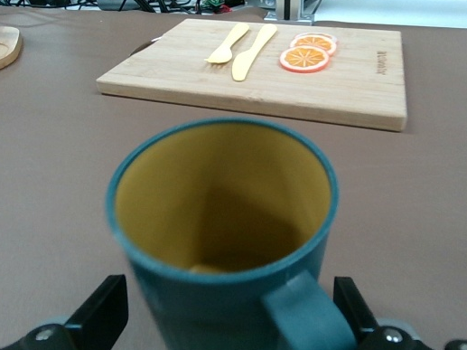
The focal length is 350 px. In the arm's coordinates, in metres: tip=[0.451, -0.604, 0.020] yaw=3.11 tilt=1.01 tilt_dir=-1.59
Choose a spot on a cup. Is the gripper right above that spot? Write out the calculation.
Cup: at (222, 205)
Going straight down, the gripper lands at: (233, 325)
Error right in the picture: about -0.004 m
Error up in the picture: about 0.041 m
Picture right, in the arm's axes = (cos(yaw), sin(yaw)) = (cos(3.11), sin(3.11)) = (-1.000, 0.032)
Picture up, in the arm's axes = (-sin(yaw), cos(yaw)) = (-0.032, -1.000)
Move = error right * picture right + error up * picture up = -0.004 * (-1.000, 0.032) + 0.041 * (-0.032, -1.000) = (0.003, -0.041) m
New position = tip + move = (0.451, -0.604) + (0.003, -0.041) = (0.454, -0.645) m
Length of the move = sqrt(0.003^2 + (-0.041)^2) = 0.041 m
Lined up (within 0.02 m)? 0.041 >= 0.02, so no
